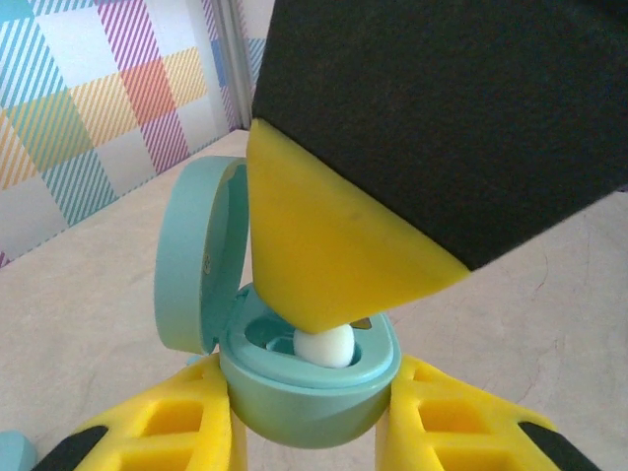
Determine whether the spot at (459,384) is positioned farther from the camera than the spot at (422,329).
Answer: No.
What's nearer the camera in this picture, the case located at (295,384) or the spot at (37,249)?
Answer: The case located at (295,384).
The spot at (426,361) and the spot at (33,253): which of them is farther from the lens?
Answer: The spot at (33,253).
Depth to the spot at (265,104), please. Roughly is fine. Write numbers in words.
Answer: Five centimetres.
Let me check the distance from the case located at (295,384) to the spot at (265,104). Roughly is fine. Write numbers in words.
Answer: Five centimetres.
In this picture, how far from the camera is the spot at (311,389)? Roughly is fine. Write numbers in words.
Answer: Seven centimetres.
